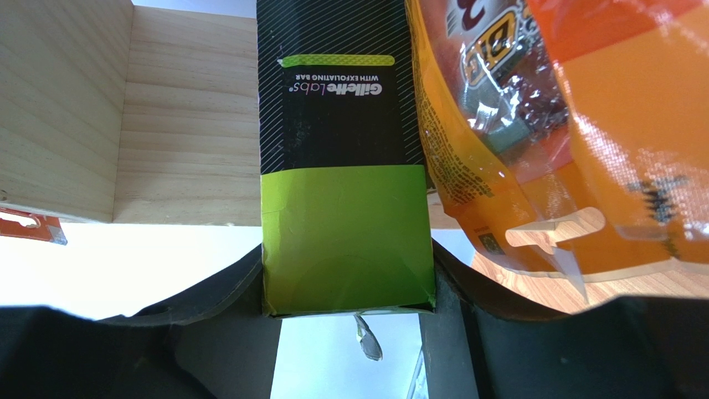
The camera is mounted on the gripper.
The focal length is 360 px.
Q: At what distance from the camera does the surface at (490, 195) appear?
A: 0.086 meters.
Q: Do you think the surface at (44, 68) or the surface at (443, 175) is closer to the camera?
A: The surface at (443, 175).
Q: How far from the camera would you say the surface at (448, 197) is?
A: 0.099 meters.
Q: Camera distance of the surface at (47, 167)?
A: 0.210 meters.
